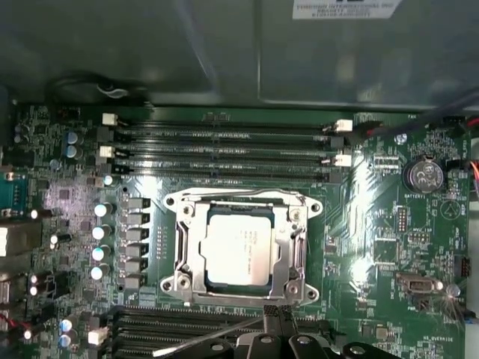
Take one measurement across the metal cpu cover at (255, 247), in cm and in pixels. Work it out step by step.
Actual size ~ 8.2 cm
Edge pixels: (176, 244), (305, 249)
Size in the image = sqrt((305 - 176)**2 + (249 - 244)**2) = 129 px
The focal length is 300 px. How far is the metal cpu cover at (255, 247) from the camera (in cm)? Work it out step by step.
Depth = focal length * actual size / size in the image = 300 * 8.2 / 129 = 19.1 cm
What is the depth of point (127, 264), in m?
0.192
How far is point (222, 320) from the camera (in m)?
0.190
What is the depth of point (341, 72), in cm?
13.7
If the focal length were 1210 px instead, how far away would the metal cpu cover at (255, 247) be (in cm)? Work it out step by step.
Depth = focal length * actual size / size in the image = 1210 * 8.2 / 129 = 76.9 cm
